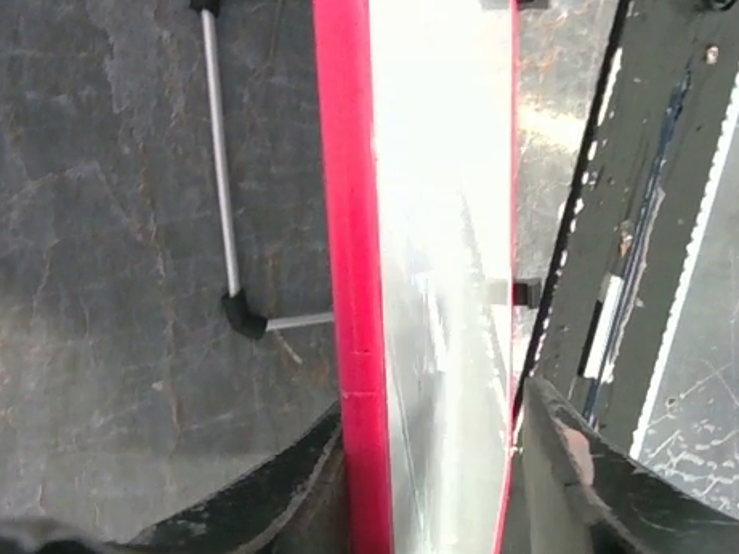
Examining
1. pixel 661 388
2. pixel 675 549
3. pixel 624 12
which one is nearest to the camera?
pixel 675 549

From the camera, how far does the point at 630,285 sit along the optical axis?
44.5 cm

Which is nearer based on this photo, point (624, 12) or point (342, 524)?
point (342, 524)

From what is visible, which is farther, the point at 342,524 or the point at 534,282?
the point at 534,282

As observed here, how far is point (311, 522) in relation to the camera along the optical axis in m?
0.08

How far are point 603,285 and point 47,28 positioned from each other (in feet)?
1.08

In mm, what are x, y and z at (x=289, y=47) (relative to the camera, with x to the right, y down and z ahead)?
(-34, -100, 313)

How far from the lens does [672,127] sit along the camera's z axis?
43.0cm

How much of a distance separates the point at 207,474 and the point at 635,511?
0.29 meters

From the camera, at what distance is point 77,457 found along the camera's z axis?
31.1cm

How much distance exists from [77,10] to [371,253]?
229 millimetres

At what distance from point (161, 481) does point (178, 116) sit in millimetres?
165

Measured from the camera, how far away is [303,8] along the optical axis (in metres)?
0.31

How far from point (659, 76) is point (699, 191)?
9.0cm

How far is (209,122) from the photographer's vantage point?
306mm

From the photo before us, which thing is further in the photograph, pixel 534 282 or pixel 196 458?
pixel 534 282

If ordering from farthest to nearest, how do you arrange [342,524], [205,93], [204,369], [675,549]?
[204,369] → [205,93] → [342,524] → [675,549]

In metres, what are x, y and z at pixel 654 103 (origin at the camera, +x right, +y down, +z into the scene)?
(0.180, -0.110, 0.422)

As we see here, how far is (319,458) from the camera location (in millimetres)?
99

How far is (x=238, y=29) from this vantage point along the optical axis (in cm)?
30.3

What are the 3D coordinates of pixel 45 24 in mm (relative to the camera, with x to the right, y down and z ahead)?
(-117, -92, 273)

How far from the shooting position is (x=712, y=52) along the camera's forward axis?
0.43m

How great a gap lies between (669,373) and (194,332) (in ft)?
1.13
